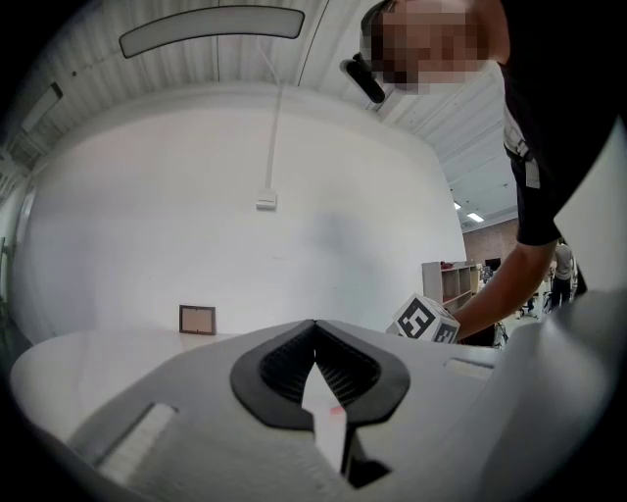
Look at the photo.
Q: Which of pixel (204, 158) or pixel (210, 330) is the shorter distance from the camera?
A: pixel (210, 330)
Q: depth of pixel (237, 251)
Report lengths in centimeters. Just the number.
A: 61.4
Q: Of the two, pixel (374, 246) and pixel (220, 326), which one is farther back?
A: pixel (374, 246)
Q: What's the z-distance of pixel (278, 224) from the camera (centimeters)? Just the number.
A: 69.5
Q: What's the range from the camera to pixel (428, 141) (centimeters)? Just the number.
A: 159.6
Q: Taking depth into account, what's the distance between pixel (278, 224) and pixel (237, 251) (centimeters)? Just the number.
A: 22.9
